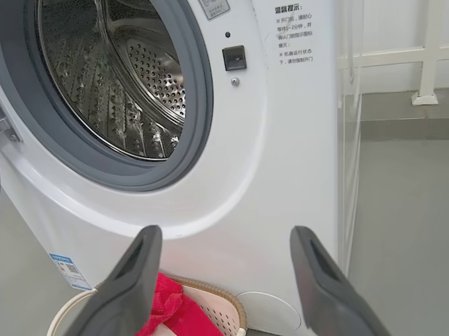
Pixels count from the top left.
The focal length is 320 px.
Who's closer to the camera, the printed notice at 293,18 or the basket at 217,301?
The printed notice.

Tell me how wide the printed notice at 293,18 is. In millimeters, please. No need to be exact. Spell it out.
Thirty-two millimetres.

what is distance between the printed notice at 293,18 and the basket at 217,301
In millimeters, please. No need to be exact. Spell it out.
Four hundred thirteen millimetres.

